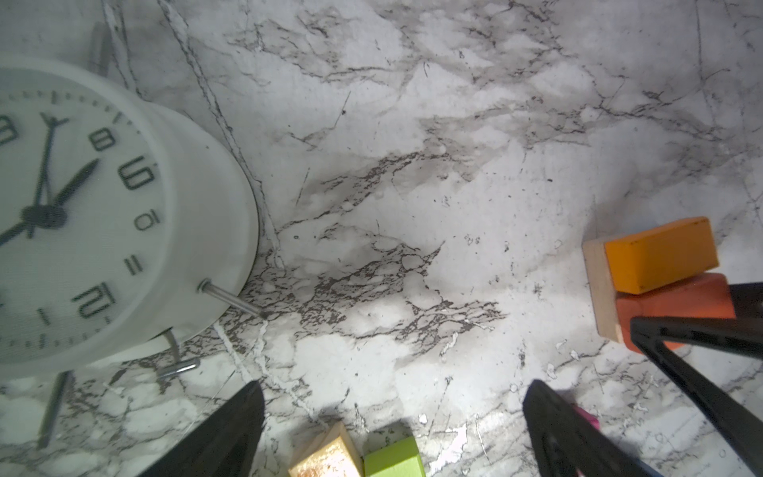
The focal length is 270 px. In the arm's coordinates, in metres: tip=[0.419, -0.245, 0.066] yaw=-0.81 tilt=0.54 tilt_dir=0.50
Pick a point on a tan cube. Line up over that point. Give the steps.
Tan cube: pixel (326, 454)
Spot straight below the gripper: (374, 345)
Offset right in the picture ≈ -0.026 m
Offset up in the picture ≈ -0.046 m
Picture right, in the arm's axes = (cos(yaw), sin(yaw)) = (cos(-0.81), sin(-0.81)) = (0.689, -0.724)
Picture up, in the arm's axes = (-sin(yaw), cos(yaw)) = (0.724, 0.689)
Move = offset right × picture right + offset up × picture up = -0.026 × (0.689, -0.724) + (-0.046) × (0.724, 0.689) = (-0.051, -0.013) m
Goal = tip + move = (0.419, -0.245) + (-0.051, -0.013) = (0.368, -0.258) m
Length of the move = √((-0.051)² + (-0.013)²) = 0.053 m
Lined up to begin with (within 0.02 m)? 0.053 ≥ 0.02, so no
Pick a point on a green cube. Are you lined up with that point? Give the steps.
Green cube: pixel (394, 458)
Spot straight below the gripper: (374, 345)
Offset right in the picture ≈ 0.010 m
Offset up in the picture ≈ -0.054 m
Picture right, in the arm's axes = (cos(yaw), sin(yaw)) = (cos(-0.81), sin(-0.81)) = (0.689, -0.724)
Picture up, in the arm's axes = (-sin(yaw), cos(yaw)) = (0.724, 0.689)
Move = offset right × picture right + offset up × picture up = 0.010 × (0.689, -0.724) + (-0.054) × (0.724, 0.689) = (-0.032, -0.044) m
Goal = tip + move = (0.419, -0.245) + (-0.032, -0.044) = (0.387, -0.289) m
Length of the move = √((-0.032)² + (-0.044)²) = 0.054 m
Lined up (within 0.02 m)? 0.054 ≥ 0.02, so no
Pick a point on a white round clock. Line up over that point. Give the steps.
White round clock: pixel (83, 215)
Spot straight below the gripper: (374, 345)
Offset right in the picture ≈ -0.110 m
Offset up in the picture ≈ 0.062 m
Picture right, in the arm's axes = (cos(yaw), sin(yaw)) = (cos(-0.81), sin(-0.81)) = (0.689, -0.724)
Picture up, in the arm's axes = (-sin(yaw), cos(yaw)) = (0.724, 0.689)
Move = offset right × picture right + offset up × picture up = -0.110 × (0.689, -0.724) + 0.062 × (0.724, 0.689) = (-0.031, 0.122) m
Goal = tip + move = (0.419, -0.245) + (-0.031, 0.122) = (0.388, -0.123) m
Length of the move = √((-0.031)² + 0.122²) = 0.126 m
Lined up to begin with (within 0.02 m)? 0.126 ≥ 0.02, so no
